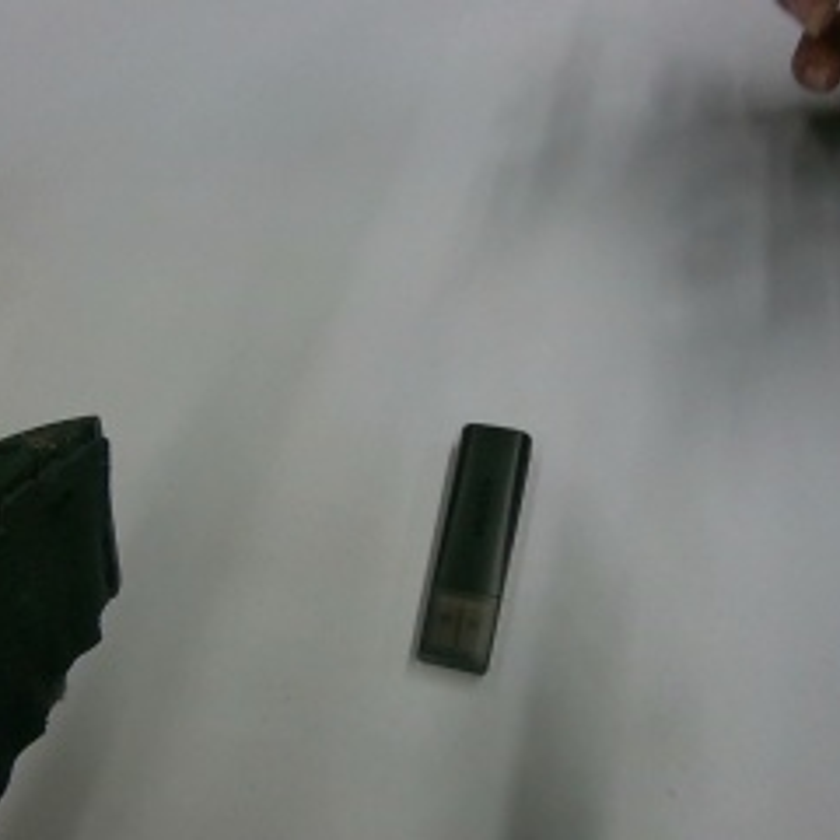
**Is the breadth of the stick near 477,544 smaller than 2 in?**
Yep

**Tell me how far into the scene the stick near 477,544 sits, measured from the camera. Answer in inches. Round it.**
Roughly 7 in

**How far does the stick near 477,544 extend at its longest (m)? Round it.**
Roughly 0.06 m

